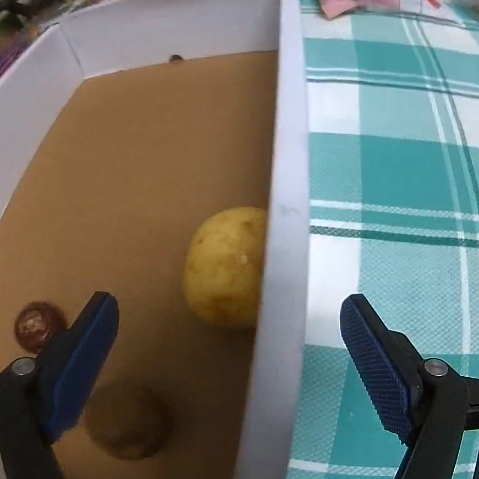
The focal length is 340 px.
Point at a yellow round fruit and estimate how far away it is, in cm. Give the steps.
Position in the image: (226, 251)
Opposite edges: (218, 327), (229, 209)
Apparent size = √((229 - 218)² + (327 - 209)²) = 119 px
Physical size ≈ 6.0 cm
Depth = focal length · physical size / apparent size = 340 · 6.0 / 119 = 17.1 cm
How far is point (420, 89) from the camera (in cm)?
29.2
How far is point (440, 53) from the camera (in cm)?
32.3
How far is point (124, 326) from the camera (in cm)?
21.3
